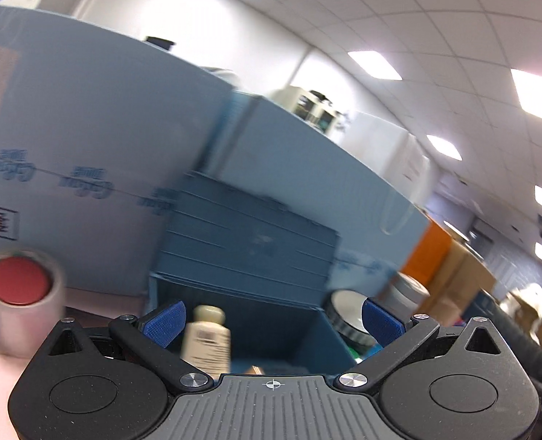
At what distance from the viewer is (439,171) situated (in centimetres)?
526.9

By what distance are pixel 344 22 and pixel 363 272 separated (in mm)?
3160

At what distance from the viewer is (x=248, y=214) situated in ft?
0.911

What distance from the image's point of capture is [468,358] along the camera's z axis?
5.6cm

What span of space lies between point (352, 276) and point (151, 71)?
0.426m

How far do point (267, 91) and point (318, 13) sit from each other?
141.2cm

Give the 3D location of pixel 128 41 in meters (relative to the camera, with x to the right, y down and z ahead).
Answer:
(-0.124, -0.157, 0.175)

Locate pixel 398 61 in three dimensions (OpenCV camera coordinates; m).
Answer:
(1.521, -1.942, 2.625)

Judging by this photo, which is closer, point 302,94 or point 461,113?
point 461,113

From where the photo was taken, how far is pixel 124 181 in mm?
239

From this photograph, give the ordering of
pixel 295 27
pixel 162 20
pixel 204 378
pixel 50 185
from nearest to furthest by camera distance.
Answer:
1. pixel 204 378
2. pixel 50 185
3. pixel 162 20
4. pixel 295 27

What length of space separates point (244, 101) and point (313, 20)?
138.50 inches

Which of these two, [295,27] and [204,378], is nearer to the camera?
[204,378]

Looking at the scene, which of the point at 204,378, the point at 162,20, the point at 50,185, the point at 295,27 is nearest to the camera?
the point at 204,378

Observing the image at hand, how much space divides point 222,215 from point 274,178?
7.0 cm

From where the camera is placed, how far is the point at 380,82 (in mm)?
3534

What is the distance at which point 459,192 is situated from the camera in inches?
195.16

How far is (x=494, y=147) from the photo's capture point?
8.900ft

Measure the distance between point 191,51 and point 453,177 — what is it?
5.776 meters

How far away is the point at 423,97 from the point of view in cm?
306.7

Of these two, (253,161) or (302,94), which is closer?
(253,161)

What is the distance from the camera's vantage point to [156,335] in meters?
0.101

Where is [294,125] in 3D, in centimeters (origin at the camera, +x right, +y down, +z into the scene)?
(2.4, -9.8, 26.9)
